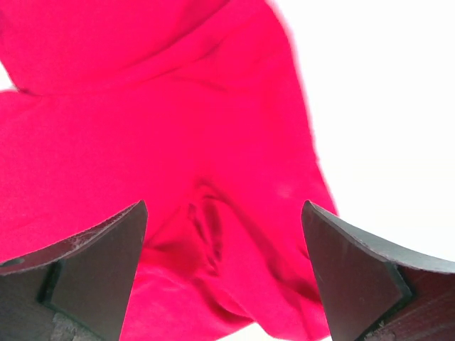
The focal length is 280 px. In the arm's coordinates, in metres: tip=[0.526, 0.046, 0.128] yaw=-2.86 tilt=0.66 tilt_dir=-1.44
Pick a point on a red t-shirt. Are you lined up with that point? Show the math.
Red t-shirt: at (166, 103)
Going straight down, the gripper lands at: (209, 169)
Offset right in the image: about -0.035 m
Offset up in the image: about 0.058 m
Image right, in the arm's axes = (cos(yaw), sin(yaw)) = (cos(-2.86), sin(-2.86)) = (-0.961, -0.278)
Image up, in the arm's axes = (-sin(yaw), cos(yaw)) = (0.278, -0.961)
Move = offset right * image right + offset up * image up = -0.035 * (-0.961, -0.278) + 0.058 * (0.278, -0.961) = (0.050, -0.046) m
Goal = tip + move = (0.526, 0.046) + (0.050, -0.046) = (0.576, 0.000) m
Distance to move = sqrt(0.050^2 + (-0.046)^2) = 0.068 m
Lined up (within 0.02 m)? 0.068 >= 0.02, so no
